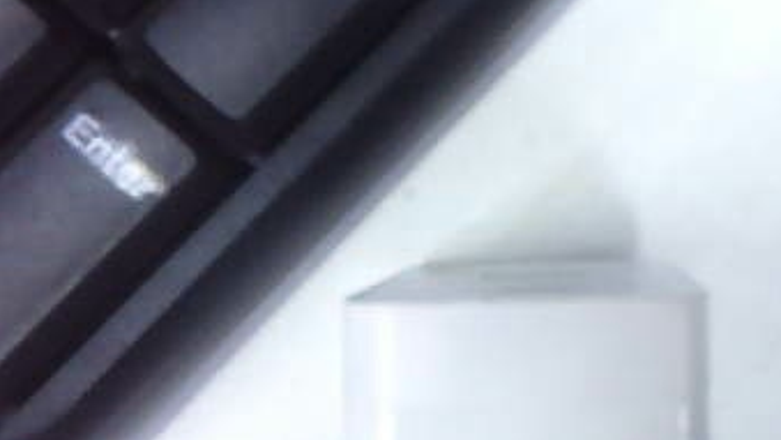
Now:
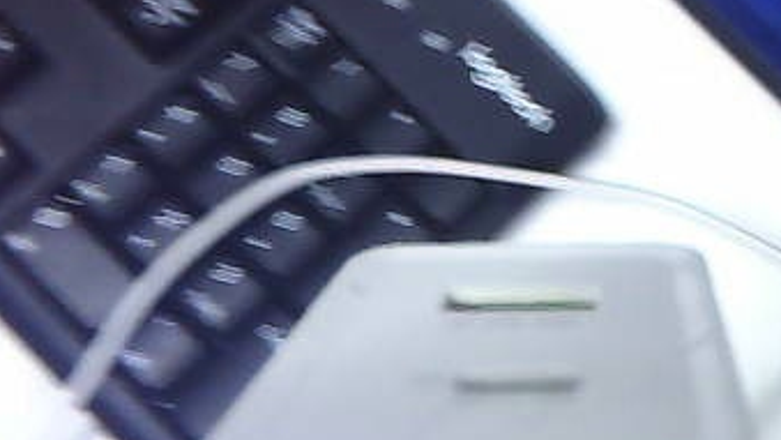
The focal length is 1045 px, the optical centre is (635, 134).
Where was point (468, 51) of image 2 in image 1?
out of view
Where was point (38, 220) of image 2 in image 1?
out of view
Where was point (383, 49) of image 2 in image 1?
out of view
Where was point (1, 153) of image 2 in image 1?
out of view
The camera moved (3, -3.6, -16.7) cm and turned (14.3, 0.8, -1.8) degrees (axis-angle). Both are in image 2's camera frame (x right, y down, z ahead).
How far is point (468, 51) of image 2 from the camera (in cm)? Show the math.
Match in image 1: out of view, so can't triangulate
Depth ≈ 28.9 cm
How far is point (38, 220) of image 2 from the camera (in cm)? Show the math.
Match in image 1: out of view, so can't triangulate
Depth ≈ 25.7 cm
